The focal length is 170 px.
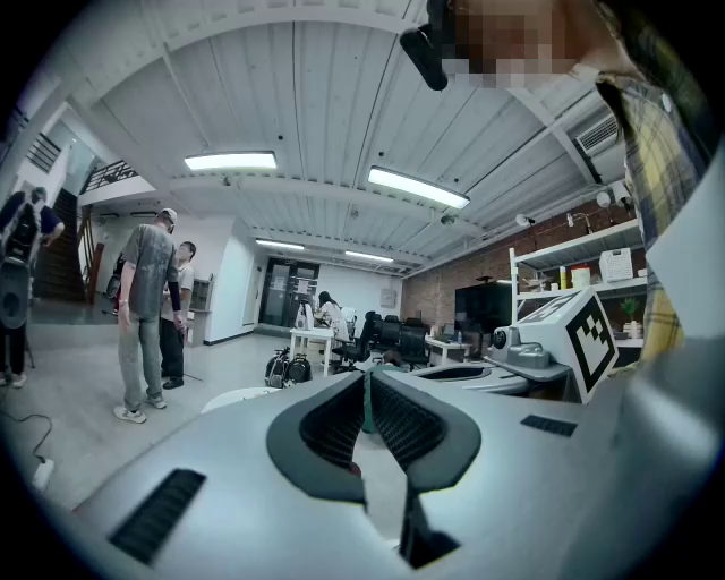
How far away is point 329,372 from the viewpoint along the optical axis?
9.245 feet

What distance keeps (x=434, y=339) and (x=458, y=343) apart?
53.1cm

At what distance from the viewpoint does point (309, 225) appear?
3.653m

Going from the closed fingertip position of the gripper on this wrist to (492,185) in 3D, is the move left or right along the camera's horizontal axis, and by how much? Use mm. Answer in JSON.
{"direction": "right", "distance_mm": 1659}

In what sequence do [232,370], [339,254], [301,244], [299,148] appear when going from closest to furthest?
1. [299,148]
2. [232,370]
3. [301,244]
4. [339,254]

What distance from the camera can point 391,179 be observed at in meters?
1.592

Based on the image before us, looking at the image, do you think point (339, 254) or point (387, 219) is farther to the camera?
point (339, 254)

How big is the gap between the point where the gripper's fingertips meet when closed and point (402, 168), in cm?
233.3

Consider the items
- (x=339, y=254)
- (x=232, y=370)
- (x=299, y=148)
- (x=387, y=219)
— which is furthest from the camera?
(x=339, y=254)

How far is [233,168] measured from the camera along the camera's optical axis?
1800 mm

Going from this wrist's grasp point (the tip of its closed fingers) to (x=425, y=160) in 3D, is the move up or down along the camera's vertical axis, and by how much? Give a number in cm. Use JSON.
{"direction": "up", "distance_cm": 152.3}

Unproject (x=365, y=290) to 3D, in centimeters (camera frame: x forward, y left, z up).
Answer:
(497.5, -1.6, -6.8)

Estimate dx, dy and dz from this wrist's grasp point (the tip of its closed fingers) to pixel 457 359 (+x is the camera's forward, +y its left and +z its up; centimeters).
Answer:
(269.1, -169.5, -126.9)

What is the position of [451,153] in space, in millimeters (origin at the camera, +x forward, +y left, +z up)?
(1445, -935, 1459)

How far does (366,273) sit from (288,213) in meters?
2.701

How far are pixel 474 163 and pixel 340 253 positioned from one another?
3723 millimetres

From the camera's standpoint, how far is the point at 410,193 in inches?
88.97

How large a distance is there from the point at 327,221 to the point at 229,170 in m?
2.034

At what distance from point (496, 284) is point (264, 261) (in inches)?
227.31

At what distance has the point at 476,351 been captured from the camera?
88.93 inches

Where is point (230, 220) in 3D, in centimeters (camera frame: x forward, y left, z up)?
(306.1, 296.5, 150.4)

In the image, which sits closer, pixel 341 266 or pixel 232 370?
pixel 232 370

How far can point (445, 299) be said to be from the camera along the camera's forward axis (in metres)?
3.674

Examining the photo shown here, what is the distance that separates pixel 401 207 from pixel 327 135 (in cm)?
143.9

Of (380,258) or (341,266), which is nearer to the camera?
(380,258)

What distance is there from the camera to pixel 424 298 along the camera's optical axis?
4.570 metres

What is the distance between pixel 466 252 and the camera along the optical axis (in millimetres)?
3047
